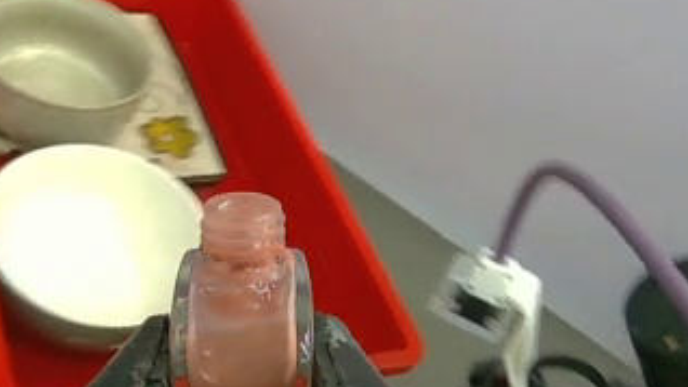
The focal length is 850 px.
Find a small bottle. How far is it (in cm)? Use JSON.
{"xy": [243, 301], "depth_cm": 11.8}
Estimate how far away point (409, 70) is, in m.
0.774
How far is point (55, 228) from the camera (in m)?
0.590
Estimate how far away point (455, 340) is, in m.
0.711
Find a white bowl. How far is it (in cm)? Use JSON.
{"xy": [85, 228], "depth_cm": 60.3}
